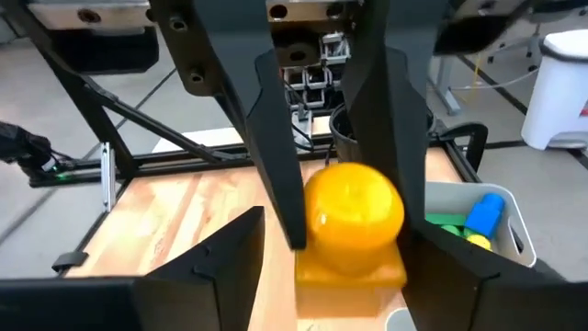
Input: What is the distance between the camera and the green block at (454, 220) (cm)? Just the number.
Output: 43.9
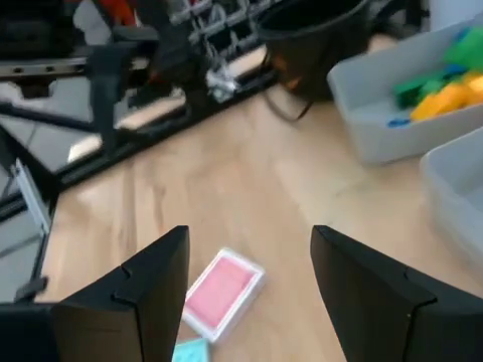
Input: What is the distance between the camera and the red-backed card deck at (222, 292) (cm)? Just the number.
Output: 35.6
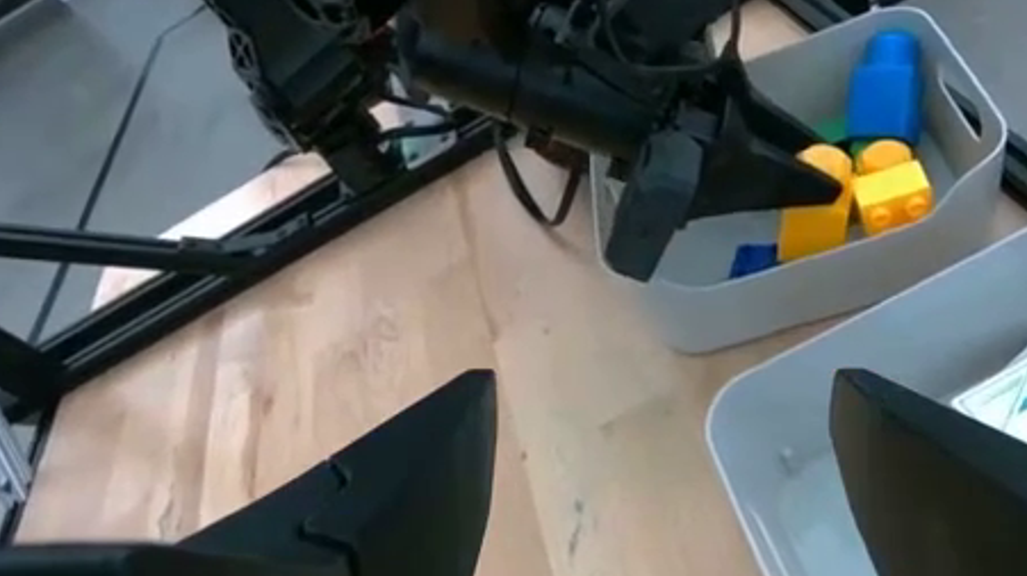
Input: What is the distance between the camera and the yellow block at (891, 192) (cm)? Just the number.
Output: 34.2
